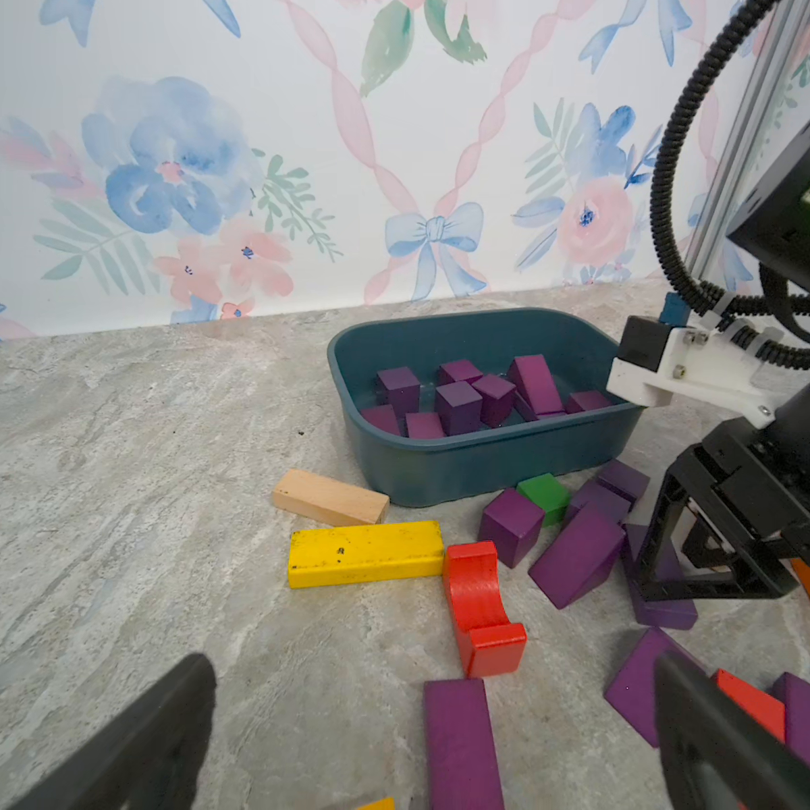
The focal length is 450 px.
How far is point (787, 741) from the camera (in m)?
0.204
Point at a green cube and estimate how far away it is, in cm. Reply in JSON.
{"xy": [550, 496], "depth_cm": 31.2}
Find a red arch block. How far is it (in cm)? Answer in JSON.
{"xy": [492, 639], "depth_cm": 21.7}
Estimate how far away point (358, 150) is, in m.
0.521
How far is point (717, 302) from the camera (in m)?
0.199
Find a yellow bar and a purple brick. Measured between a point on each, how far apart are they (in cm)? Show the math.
Yellow bar: pixel (343, 555), depth: about 26.3 cm
Purple brick: pixel (465, 783), depth: about 18.3 cm
Difference in the image plane: about 9.0 cm
Depth difference = 26.3 - 18.3 = 8.0 cm
Straight-line distance = sqrt(difference in the image plane^2 + depth difference^2) = sqrt(9.0^2 + 8.0^2) = 12.0 cm
